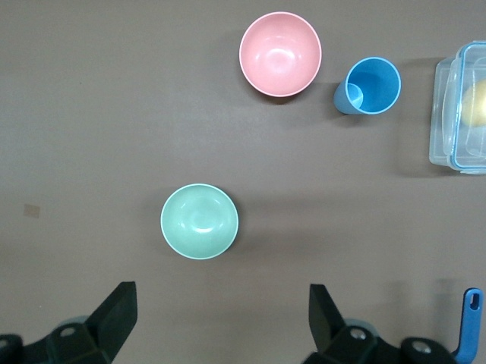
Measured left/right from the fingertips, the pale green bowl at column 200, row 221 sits 7.0 cm left.
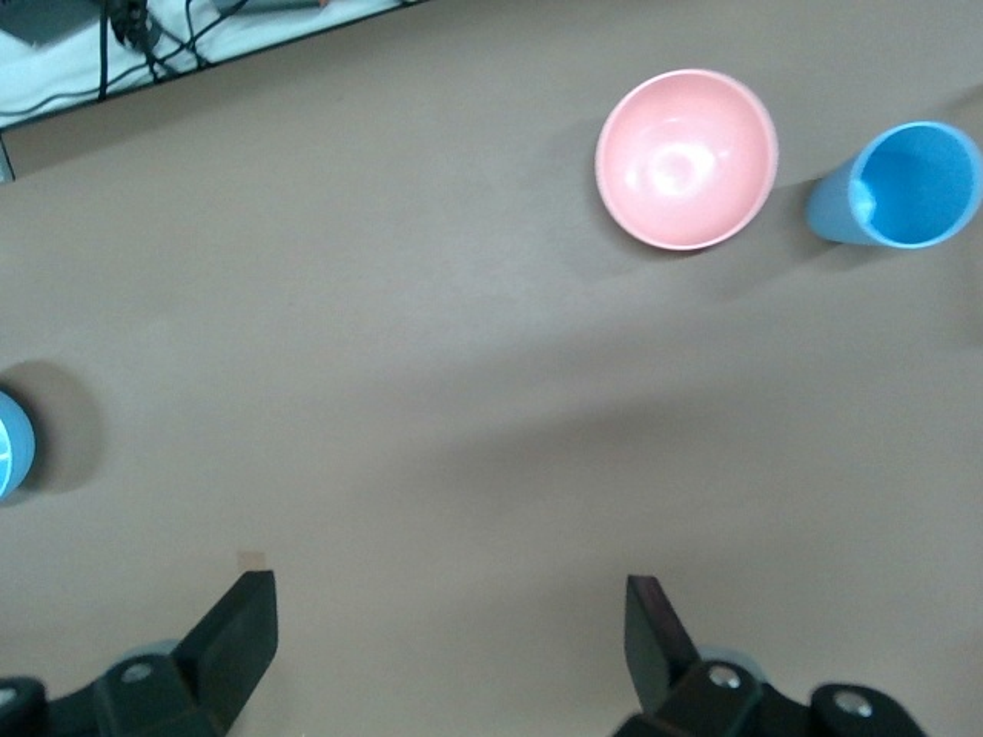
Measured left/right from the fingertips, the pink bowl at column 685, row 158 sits 17.3 cm right.
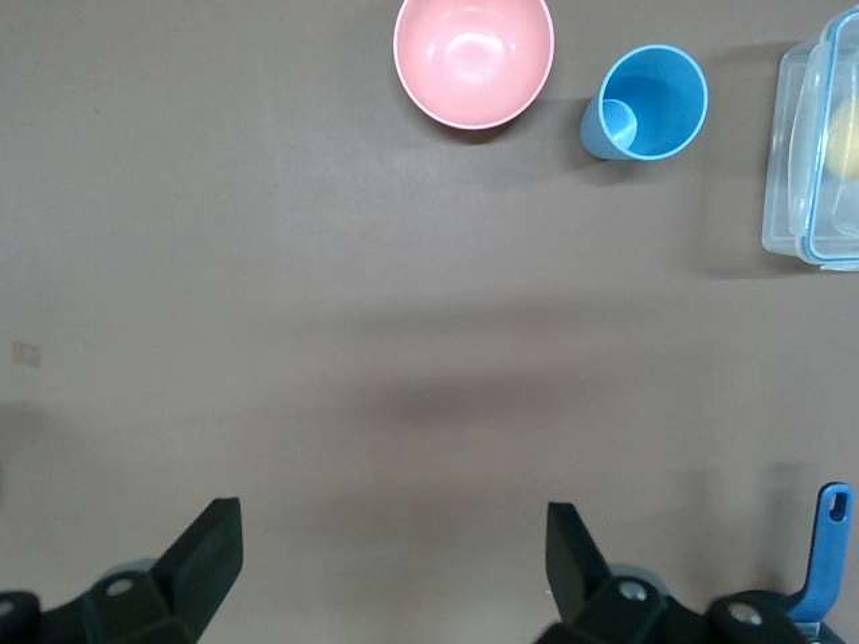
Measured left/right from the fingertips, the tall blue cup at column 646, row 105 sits 20.5 cm right.
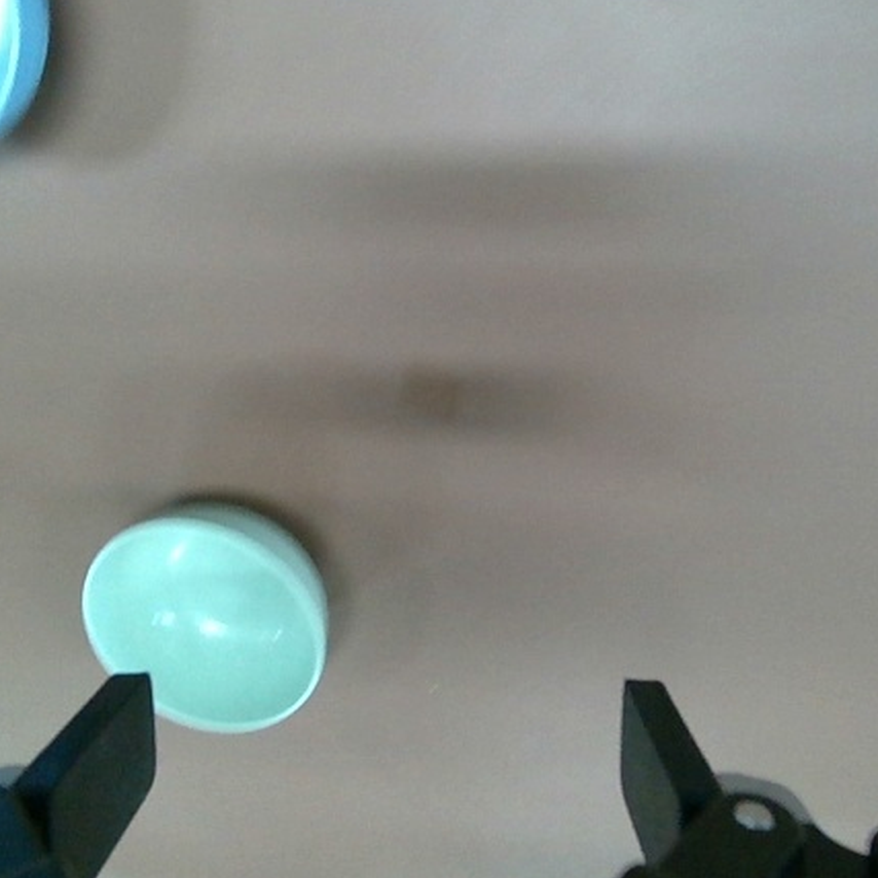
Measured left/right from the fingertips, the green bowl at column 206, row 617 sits 12.5 cm left.
